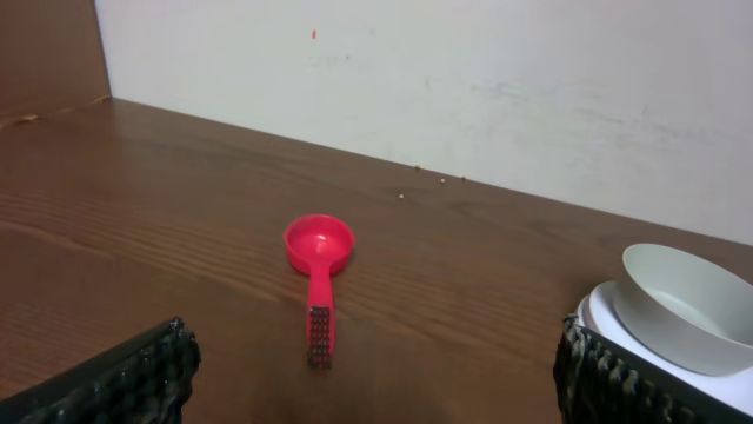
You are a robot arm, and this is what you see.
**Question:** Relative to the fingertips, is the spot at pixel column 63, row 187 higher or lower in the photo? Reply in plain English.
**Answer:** The spot at pixel column 63, row 187 is higher in the photo.

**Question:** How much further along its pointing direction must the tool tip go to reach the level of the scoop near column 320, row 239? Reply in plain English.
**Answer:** Roughly 26.0 centimetres.

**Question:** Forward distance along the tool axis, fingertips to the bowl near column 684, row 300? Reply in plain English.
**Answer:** About 20.8 centimetres.

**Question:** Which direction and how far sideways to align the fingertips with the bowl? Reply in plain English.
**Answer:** That's 28.2 centimetres to the right.

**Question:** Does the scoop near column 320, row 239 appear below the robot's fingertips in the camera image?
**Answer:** No.

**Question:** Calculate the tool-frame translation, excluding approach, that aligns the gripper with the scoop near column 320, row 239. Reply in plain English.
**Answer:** Shift 5.9 centimetres to the left and 12.1 centimetres down.

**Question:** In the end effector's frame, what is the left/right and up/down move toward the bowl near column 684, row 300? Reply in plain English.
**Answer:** The sideways and vertical offset from the gripper's axis to the bowl near column 684, row 300 is 28.2 centimetres to the right and 15.5 centimetres down.

